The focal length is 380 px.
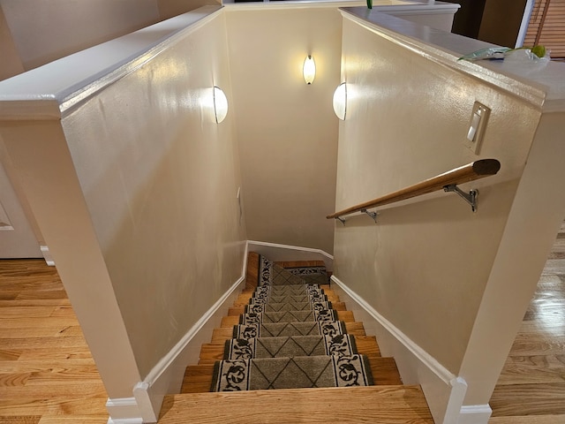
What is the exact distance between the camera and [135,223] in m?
1.35

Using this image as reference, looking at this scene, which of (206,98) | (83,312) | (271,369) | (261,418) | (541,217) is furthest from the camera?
(206,98)

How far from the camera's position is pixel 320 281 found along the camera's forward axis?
16.6 ft

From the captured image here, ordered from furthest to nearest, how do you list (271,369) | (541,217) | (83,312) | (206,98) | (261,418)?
(206,98) → (271,369) → (261,418) → (83,312) → (541,217)

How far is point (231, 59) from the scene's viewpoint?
3.67 metres

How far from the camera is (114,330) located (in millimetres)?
1323

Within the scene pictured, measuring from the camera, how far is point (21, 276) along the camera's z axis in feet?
9.07

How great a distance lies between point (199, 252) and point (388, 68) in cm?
143

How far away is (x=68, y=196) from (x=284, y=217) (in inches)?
152

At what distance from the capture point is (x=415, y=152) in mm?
1590

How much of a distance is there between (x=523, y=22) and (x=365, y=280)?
3.69 meters

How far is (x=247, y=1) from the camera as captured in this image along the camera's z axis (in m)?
4.19

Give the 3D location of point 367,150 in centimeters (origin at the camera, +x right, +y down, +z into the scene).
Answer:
(53, -38, 237)

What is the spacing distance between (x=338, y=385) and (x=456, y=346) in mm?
718

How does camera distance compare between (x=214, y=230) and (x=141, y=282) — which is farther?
(x=214, y=230)

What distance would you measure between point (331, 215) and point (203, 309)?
55.5 inches

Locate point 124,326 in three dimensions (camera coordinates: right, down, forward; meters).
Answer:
(-0.55, 0.40, 1.31)

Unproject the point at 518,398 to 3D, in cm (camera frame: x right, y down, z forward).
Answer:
(101, 80, 163)

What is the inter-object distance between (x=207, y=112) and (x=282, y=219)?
8.20ft

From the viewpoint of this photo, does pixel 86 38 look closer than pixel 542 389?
No

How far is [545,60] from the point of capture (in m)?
1.01

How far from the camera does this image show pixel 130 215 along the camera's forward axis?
1.31m

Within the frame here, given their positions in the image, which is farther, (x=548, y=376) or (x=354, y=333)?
(x=354, y=333)
